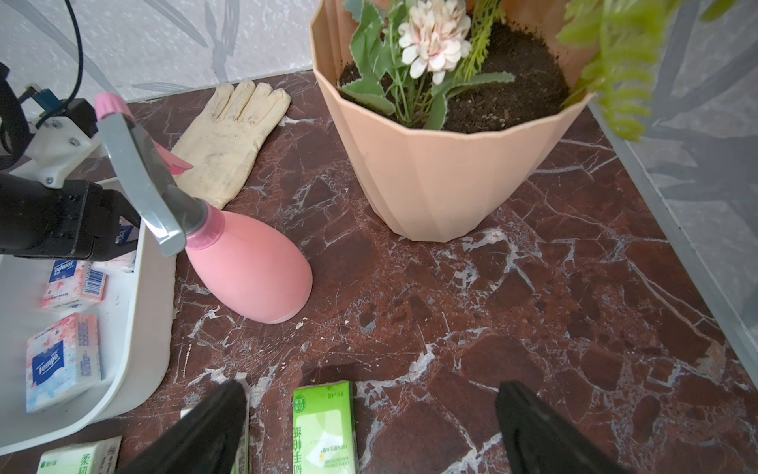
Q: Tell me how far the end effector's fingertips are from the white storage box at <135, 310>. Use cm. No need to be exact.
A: Straight-line range from the fingertips to the white storage box at <135, 310>: 27 centimetres.
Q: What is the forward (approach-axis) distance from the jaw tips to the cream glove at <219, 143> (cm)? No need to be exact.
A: The axial distance from the jaws to the cream glove at <219, 143> is 35 centimetres.
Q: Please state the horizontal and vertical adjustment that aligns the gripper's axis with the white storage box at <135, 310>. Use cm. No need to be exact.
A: The alignment correction needed for the white storage box at <135, 310> in the gripper frame is 22 centimetres to the left and 8 centimetres down.
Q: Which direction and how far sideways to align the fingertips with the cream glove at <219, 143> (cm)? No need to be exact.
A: To be in line with the cream glove at <219, 143>, the fingertips should slide 23 centimetres to the left.
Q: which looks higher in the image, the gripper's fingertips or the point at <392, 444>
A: In the image, the gripper's fingertips appear higher than the point at <392, 444>.
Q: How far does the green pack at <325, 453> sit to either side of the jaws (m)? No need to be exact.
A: To be in line with the green pack at <325, 453>, the fingertips should slide 0.04 metres to the left.
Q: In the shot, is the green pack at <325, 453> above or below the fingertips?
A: In the shot, the green pack at <325, 453> is below the fingertips.
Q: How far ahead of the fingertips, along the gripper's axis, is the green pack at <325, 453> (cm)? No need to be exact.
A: For the fingertips to be even with the green pack at <325, 453>, the arm must advance 6 centimetres.
